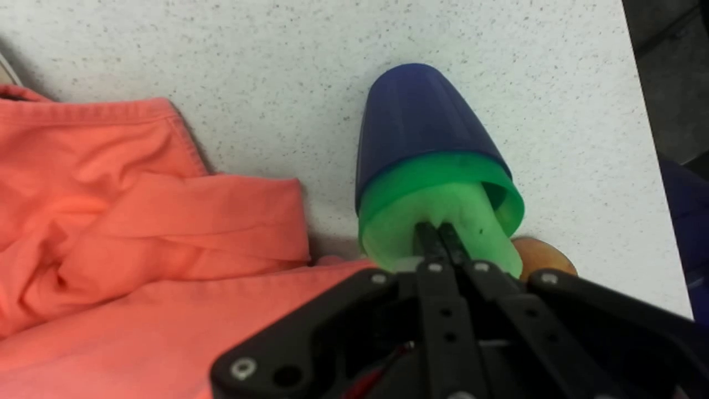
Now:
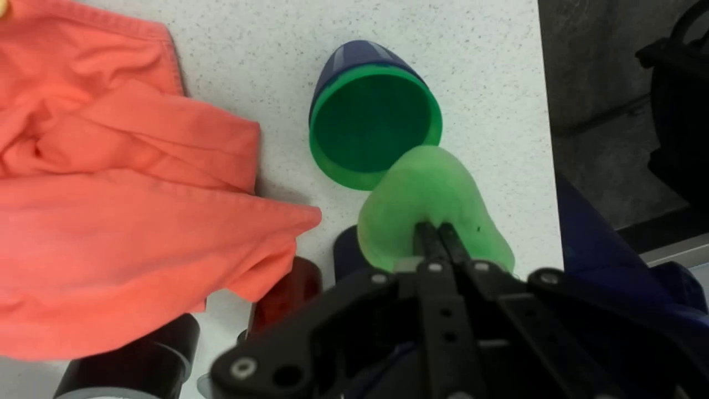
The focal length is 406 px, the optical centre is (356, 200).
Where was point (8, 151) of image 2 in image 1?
[27, 291]
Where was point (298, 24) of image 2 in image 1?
[319, 54]
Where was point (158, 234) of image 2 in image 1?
[216, 342]
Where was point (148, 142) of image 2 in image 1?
[179, 241]
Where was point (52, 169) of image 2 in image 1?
[81, 301]
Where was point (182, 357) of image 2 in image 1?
out of view
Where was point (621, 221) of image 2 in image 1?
[686, 156]
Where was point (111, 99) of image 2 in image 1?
[126, 203]
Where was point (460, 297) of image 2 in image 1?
on the gripper
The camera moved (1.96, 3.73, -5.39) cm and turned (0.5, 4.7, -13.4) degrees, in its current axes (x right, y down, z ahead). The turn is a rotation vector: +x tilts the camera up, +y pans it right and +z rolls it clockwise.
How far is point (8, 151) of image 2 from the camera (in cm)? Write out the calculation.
Match in image 1: (27, 291)
Lens distortion: small
With the camera's turn undone = (27, 291) rotated by (-0.5, -4.7, 13.4) degrees = (-47, 213)
Parallax in y = 213 - 151 = 62 px
Pixels from centre = 213 - 200 = 13 px
Depth = (focal length * move down - pixels from centre * move ahead) / parallax = (406 * 3.73 - 13 * (-5.39)) / 62 = (1514.38 - (-70.07)) / 62 = 1584.45 / 62 = 25.6 cm
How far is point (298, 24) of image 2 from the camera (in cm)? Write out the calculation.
Match in image 1: (319, 54)
Lens distortion: small
With the camera's turn undone = (319, 54) rotated by (-0.5, -4.7, 13.4) degrees = (320, 48)
Parallax in y = 48 - 24 = 24 px
Pixels from centre = 48 - 200 = -152 px
Depth = (focal length * move down - pixels from centre * move ahead) / parallax = (406 * 3.73 - (-152) * (-5.39)) / 24 = (1514.38 - 819.28) / 24 = 695.1 / 24 = 29.0 cm
